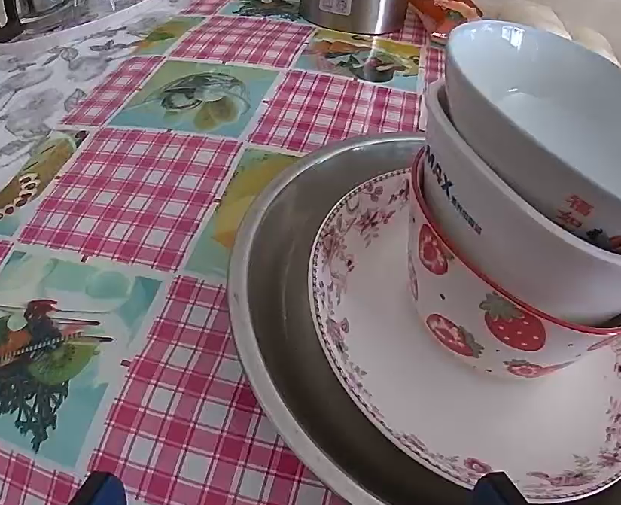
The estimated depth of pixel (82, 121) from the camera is 35 cm.
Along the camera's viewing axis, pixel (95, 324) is 23 cm out.
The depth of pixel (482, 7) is 56 cm.
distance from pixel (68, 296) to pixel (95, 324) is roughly 3 cm
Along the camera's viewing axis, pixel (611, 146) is 16 cm out.
